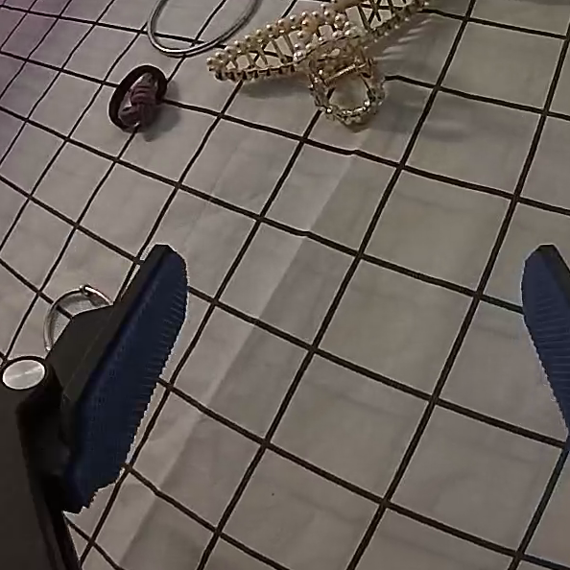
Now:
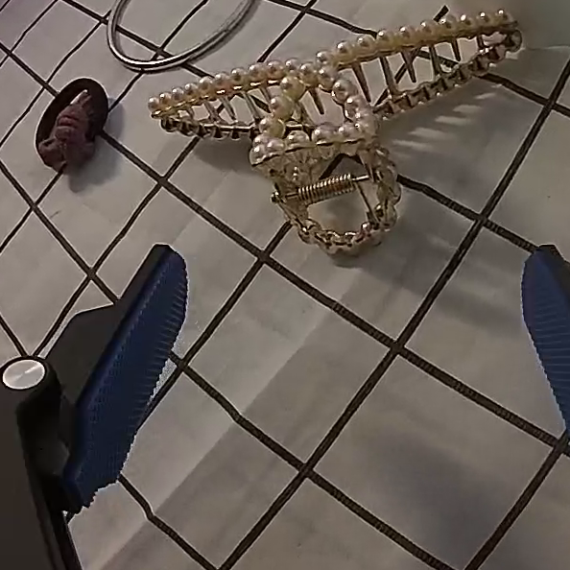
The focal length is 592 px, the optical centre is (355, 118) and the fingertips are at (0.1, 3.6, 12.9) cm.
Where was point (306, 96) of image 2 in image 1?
[320, 28]
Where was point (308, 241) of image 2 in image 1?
[333, 120]
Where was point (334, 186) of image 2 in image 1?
[345, 73]
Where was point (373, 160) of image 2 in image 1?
[366, 63]
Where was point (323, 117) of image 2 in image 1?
[332, 36]
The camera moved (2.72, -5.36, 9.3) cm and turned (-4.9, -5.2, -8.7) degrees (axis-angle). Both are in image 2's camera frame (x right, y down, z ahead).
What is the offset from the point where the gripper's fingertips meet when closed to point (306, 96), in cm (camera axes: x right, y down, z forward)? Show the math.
Same point in image 1: (320, 28)
Lens distortion: small
Without the rotation = (320, 28) rotated by (4.9, 5.2, 8.7) degrees = (392, -25)
Shift in y = -25 - 96 = -121 px
Pixels from centre = -25 - 118 = -143 px
Depth = (focal length * move down - pixels from centre * move ahead) / shift = (592 * (-5.36) - (-143) * 9.3) / (-121) = (-3173.12 - (-1329.9)) / (-121) = -1843.22 / (-121) = 15.2 cm
Right of the camera = (x - centre x) * depth / focal length = (306 - 355) * 15.2 / 592 = -1.3 cm
Down from the camera = (y - centre y) * depth / focal length = (96 - 118) * 15.2 / 592 = -0.6 cm
From the fingertips = (right, down, depth) - fingertips = (-1.3, -0.6, 15.2) - (0.1, 3.6, 12.9) = (-1.4, -4.2, 2.3) cm
Would closing now pinch that exact spot? no
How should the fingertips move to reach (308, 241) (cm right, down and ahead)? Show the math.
Same point in image 1: (333, 120)
Lens distortion: small
Without the rotation = (333, 120) rotated by (4.9, 5.2, 8.7) degrees = (390, 70)
Shift in y = 70 - 241 = -171 px
Pixels from centre = 70 - 118 = -48 px
Depth = (focal length * move down - pixels from centre * move ahead) / shift = (592 * (-5.36) - (-48) * 9.3) / (-171) = (-3173.12 - (-446.4)) / (-171) = -2726.72 / (-171) = 15.9 cm
Right of the camera = (x - centre x) * depth / focal length = (308 - 355) * 15.9 / 592 = -1.3 cm
Down from the camera = (y - centre y) * depth / focal length = (241 - 118) * 15.9 / 592 = 3.3 cm
From the fingertips = (right, down, depth) - fingertips = (-1.3, 3.3, 15.9) - (0.1, 3.6, 12.9) = (-1.4, -0.3, 3.0) cm
Would closing now pinch that exact spot? no
